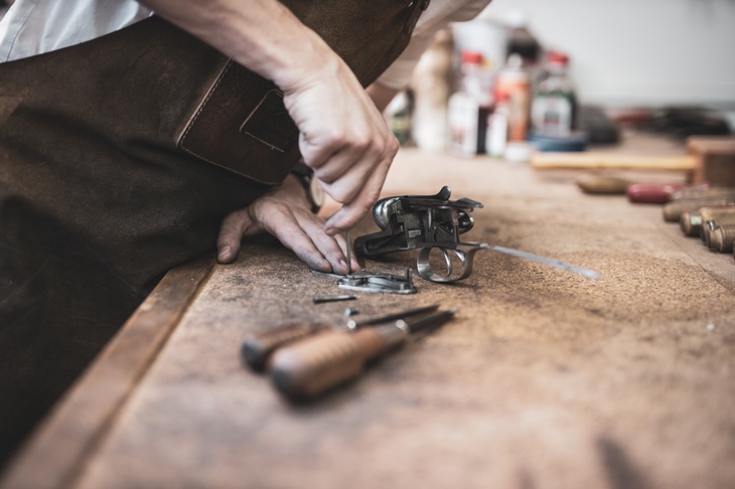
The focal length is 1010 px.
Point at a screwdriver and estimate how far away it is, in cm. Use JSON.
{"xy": [301, 330], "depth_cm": 76.0}
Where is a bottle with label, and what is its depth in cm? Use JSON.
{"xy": [470, 106], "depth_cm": 177.1}
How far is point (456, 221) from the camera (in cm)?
94.0
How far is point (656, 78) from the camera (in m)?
2.27
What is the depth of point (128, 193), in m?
0.97
